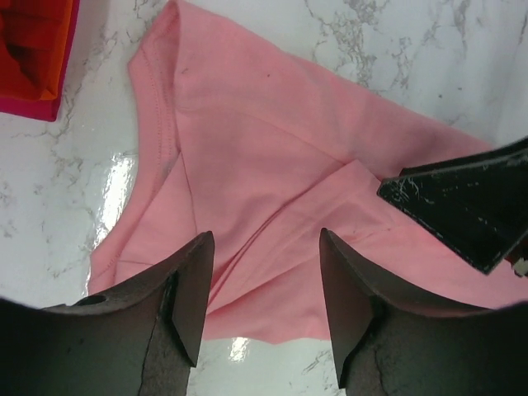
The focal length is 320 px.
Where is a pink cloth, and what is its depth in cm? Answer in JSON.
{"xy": [266, 150], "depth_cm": 24.4}
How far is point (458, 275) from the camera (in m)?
0.31
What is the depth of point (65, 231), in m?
0.22
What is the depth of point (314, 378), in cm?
28.3
